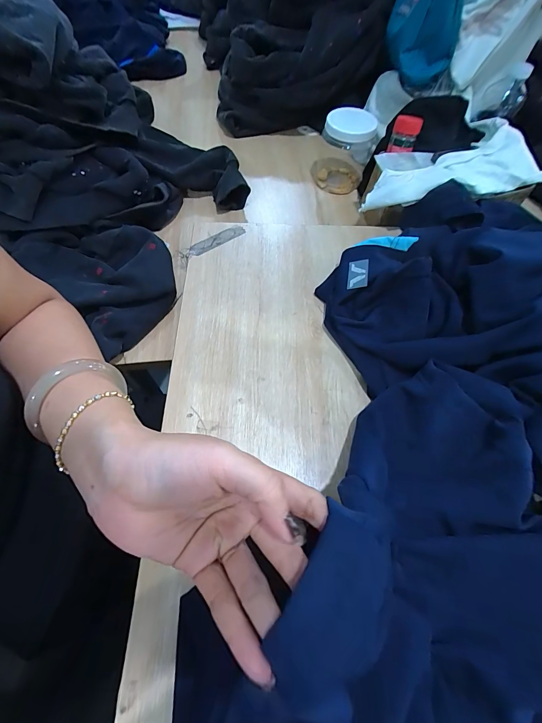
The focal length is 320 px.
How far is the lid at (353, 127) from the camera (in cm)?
58.5
